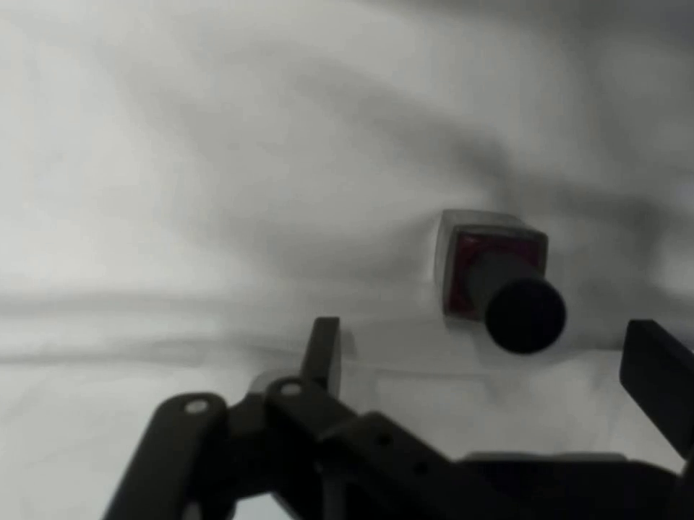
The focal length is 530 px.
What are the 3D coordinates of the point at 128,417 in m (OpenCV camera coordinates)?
(-0.083, 0.061, 0.209)

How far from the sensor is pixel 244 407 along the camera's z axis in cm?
11.9

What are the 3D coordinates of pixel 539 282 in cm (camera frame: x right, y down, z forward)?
(4.0, 0.5, 10.8)

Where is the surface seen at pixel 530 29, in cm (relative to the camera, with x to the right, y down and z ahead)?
(5.8, -7.3, 16.5)

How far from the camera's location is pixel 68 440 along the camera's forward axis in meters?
0.21

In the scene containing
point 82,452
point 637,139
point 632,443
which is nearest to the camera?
point 637,139

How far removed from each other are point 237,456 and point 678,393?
0.346 ft

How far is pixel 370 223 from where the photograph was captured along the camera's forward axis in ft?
0.60

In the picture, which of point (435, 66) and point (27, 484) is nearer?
point (435, 66)

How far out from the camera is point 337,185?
18.2cm

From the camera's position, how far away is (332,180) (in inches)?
7.15

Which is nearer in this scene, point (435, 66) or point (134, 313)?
point (435, 66)

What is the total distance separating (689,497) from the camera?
7.2 cm

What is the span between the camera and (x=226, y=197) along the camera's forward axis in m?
0.19

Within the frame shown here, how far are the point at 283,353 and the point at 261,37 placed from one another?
10.8cm

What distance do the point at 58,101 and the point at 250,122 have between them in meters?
0.07

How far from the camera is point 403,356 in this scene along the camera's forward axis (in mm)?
191

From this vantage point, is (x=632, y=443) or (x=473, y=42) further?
(x=632, y=443)

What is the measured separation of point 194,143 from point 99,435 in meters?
0.12

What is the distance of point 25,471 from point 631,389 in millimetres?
227

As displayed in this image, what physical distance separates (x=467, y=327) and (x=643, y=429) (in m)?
0.08

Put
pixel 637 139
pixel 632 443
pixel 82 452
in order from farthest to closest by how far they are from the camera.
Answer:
pixel 82 452 > pixel 632 443 > pixel 637 139

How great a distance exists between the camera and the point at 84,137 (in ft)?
0.62
